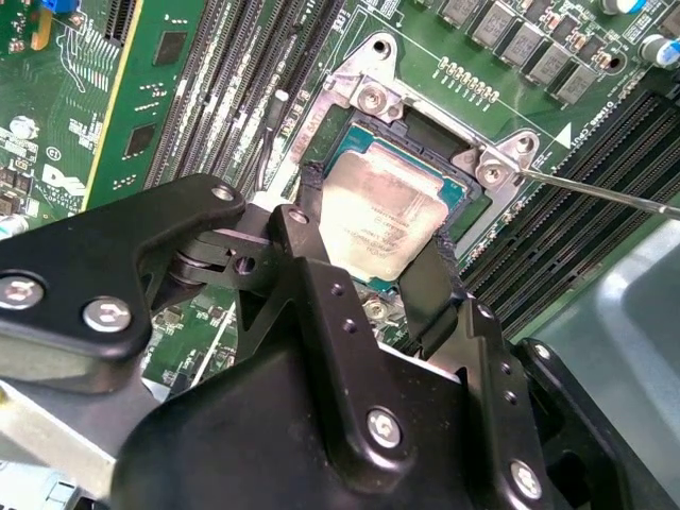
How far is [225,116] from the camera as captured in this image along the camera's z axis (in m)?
0.136

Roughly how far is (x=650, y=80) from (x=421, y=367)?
113 millimetres

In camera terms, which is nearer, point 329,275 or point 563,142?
point 329,275

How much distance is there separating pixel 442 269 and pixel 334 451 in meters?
0.081

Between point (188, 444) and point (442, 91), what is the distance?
118 mm

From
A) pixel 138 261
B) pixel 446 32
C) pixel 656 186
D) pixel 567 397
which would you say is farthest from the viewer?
pixel 656 186

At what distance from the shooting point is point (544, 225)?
0.510ft

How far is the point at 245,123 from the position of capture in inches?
5.39

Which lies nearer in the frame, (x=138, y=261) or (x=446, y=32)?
(x=138, y=261)

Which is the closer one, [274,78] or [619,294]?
[274,78]

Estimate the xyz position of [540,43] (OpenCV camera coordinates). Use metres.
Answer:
(0.057, -0.060, 0.118)

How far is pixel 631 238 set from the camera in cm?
15.5

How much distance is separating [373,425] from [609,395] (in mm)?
121

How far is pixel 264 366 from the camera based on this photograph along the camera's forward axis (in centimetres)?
7.0

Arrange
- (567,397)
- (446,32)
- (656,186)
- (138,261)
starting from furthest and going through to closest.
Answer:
1. (656,186)
2. (446,32)
3. (567,397)
4. (138,261)

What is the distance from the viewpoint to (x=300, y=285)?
3.34 inches

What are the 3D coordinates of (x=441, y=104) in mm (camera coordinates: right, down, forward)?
(32, -47, 132)

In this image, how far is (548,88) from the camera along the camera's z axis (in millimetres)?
127

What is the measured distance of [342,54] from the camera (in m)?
0.125

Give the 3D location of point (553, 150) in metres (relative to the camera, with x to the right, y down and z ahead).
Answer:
(0.071, -0.034, 0.139)

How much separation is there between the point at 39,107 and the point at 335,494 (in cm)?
15.4

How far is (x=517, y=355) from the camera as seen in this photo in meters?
0.111
